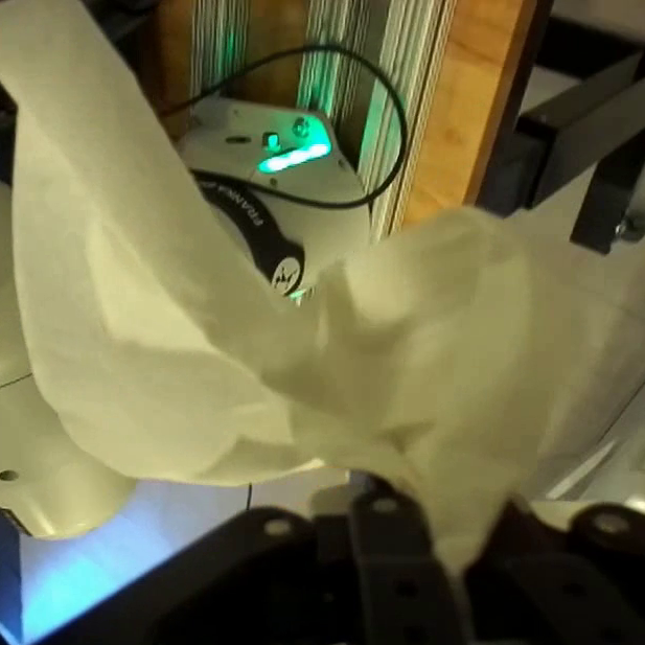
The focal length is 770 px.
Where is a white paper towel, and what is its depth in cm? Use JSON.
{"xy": [213, 385], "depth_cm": 15.9}
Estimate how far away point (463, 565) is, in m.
0.118
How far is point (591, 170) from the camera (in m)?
1.420
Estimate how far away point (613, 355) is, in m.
1.627
